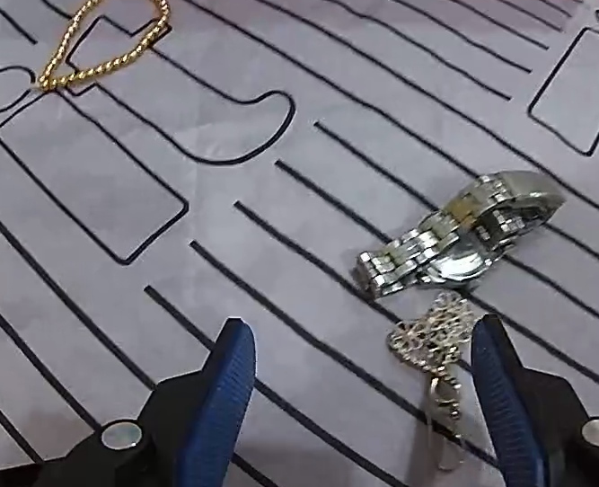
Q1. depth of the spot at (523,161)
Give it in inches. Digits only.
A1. 6.8

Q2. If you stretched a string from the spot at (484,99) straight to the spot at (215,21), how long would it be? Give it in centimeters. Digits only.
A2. 10.6

